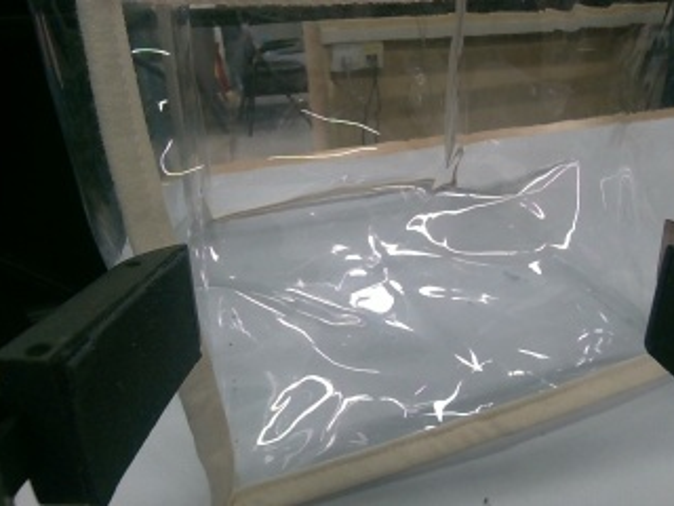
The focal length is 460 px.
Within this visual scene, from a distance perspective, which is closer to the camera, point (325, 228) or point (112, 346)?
point (112, 346)

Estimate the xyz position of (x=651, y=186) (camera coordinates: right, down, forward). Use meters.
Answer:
(0.263, -0.055, 0.359)

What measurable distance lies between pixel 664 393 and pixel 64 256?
117.0cm

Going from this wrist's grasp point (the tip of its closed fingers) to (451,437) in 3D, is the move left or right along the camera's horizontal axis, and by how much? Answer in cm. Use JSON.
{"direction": "right", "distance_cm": 2.4}

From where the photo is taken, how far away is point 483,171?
40.9 cm

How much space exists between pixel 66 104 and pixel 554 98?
0.441m

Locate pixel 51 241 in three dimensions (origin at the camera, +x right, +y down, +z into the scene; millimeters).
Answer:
(-627, -25, 1057)

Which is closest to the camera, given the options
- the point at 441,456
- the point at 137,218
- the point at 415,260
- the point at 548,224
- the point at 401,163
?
the point at 137,218

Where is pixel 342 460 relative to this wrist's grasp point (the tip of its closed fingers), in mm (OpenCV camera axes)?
(-17, 71, 49)

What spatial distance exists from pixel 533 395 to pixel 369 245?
0.505ft

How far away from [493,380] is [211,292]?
6.47 inches

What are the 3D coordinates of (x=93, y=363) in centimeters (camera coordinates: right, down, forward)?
(-3.2, 1.5, 6.3)

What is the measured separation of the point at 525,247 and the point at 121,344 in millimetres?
269

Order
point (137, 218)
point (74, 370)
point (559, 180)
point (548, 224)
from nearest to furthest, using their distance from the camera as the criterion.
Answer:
point (74, 370), point (137, 218), point (548, 224), point (559, 180)

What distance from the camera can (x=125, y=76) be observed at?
0.389 ft

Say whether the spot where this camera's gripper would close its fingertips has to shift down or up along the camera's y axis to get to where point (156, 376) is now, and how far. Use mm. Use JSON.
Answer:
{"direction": "down", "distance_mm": 19}

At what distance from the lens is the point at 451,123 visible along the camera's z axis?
45.4 cm

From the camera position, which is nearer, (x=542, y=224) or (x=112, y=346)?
(x=112, y=346)

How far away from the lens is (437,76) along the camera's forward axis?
0.432m

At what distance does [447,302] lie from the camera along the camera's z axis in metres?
0.245

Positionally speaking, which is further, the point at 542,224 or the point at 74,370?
the point at 542,224

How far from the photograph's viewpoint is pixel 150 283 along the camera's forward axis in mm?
78

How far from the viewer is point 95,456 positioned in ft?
0.206

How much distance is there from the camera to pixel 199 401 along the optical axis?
135 mm

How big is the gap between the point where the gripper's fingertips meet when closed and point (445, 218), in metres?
0.231

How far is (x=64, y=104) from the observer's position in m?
0.209

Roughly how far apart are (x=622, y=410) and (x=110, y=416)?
18.6 centimetres
